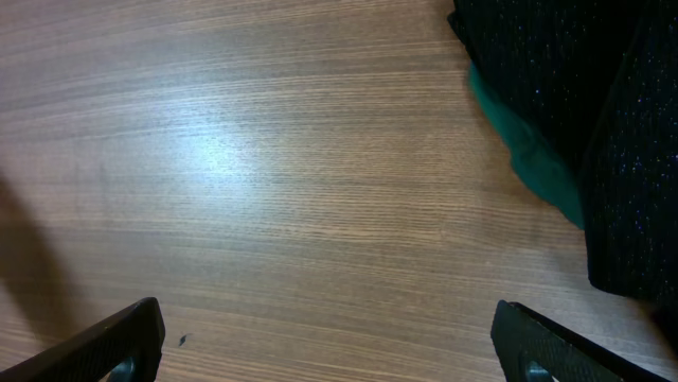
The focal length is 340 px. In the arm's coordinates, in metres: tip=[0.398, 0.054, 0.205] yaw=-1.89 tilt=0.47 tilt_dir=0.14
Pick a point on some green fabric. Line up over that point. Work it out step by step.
Green fabric: pixel (540, 168)
Spot straight below the gripper: (389, 227)
Offset right in the picture ≈ 0.117 m
Offset up in the picture ≈ 0.051 m
Picture right, in the arm's axes = (cos(yaw), sin(yaw)) = (cos(-1.89), sin(-1.89)) = (-0.314, -0.949)
Picture up, in the arm's axes = (-sin(yaw), cos(yaw)) = (0.949, -0.314)
Move = offset right × picture right + offset up × picture up = 0.117 × (-0.314, -0.949) + 0.051 × (0.949, -0.314) = (0.012, -0.127) m
Target = tip + move = (0.398, 0.054) + (0.012, -0.127) = (0.410, -0.073) m
Distance to move = √(0.012² + (-0.127)²) = 0.128 m
Lined up to begin with (within 0.02 m)? 0.128 ≥ 0.02, so no
